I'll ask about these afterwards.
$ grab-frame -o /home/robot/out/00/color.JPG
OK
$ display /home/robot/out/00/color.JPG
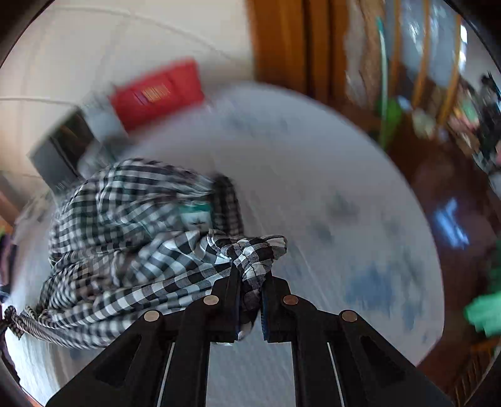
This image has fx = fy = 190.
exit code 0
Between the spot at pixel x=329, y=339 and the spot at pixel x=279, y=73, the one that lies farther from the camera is the spot at pixel x=279, y=73.
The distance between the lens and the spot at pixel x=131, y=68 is 0.494 metres.
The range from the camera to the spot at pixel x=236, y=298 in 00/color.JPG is 0.080 metres.
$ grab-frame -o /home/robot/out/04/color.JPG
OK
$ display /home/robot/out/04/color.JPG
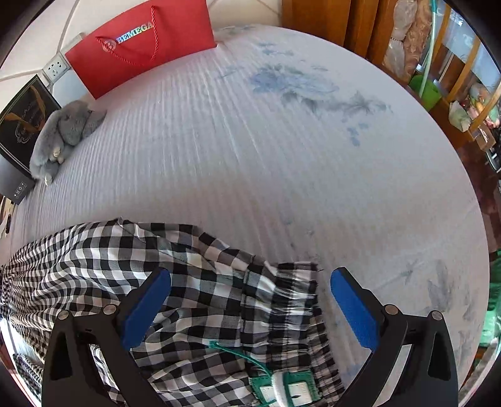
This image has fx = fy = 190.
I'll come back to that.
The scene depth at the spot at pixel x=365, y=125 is 0.168 metres.
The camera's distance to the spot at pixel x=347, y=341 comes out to 0.109 metres.
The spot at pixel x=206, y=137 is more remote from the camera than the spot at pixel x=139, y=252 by 0.065 metres.
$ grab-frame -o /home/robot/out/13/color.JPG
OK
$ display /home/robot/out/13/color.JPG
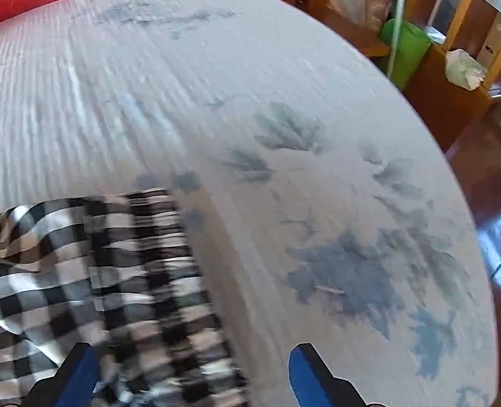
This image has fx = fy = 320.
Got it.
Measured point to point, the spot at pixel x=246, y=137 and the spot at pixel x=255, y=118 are 0.025 metres apart.
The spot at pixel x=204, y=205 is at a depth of 0.203 metres.
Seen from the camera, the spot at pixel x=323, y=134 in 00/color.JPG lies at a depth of 0.353 metres.
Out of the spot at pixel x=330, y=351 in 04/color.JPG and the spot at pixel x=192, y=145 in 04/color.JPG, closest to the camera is the spot at pixel x=330, y=351 in 04/color.JPG.
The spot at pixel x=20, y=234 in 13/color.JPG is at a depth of 0.124 metres.
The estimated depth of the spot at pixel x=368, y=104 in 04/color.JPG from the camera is 0.179 metres.
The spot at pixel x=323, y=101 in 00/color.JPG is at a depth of 0.812 metres.
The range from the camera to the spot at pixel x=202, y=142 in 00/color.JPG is 0.390 metres.
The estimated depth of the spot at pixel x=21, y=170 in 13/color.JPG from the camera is 0.202 metres.
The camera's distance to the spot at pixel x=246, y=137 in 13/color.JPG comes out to 0.241 metres.
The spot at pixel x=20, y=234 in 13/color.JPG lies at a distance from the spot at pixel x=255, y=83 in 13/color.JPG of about 0.230 metres.
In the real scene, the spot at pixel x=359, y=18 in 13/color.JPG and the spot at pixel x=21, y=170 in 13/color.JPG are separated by 1.154 metres, point to point.
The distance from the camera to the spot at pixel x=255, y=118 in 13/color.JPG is 0.255 metres.
